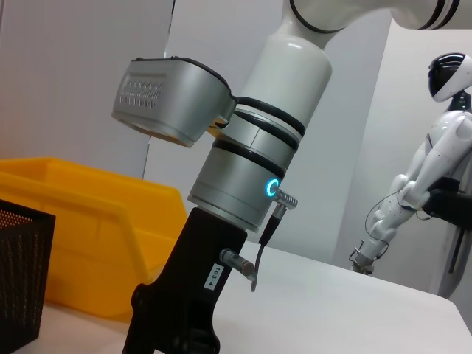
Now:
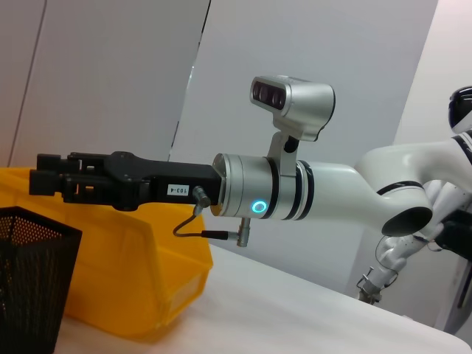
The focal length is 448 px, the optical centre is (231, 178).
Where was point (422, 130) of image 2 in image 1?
[405, 101]
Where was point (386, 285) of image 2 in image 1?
[378, 256]
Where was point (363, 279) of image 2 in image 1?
[355, 252]
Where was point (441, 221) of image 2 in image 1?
[427, 189]
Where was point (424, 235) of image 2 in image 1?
[411, 204]
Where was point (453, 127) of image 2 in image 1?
[433, 95]
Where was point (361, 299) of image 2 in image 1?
[354, 270]
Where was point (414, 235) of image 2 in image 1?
[401, 205]
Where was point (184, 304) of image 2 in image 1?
hidden
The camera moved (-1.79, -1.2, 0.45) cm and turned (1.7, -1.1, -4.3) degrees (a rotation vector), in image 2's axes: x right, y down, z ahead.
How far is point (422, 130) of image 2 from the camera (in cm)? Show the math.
Same point in image 1: (405, 101)
Lens distortion: small
Without the rotation = (405, 101) rotated by (-1.7, 1.1, 4.3) degrees = (419, 128)
Parallax in x = 419 - 422 = -3 px, too small to triangulate
Estimated depth ~ 239.2 cm
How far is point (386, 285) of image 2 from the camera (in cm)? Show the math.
Same point in image 1: (378, 256)
Lens distortion: small
Without the rotation = (378, 256) rotated by (-1.7, 1.1, 4.3) degrees = (382, 282)
Parallax in x = 382 - 386 = -4 px, too small to triangulate
Estimated depth ~ 201.0 cm
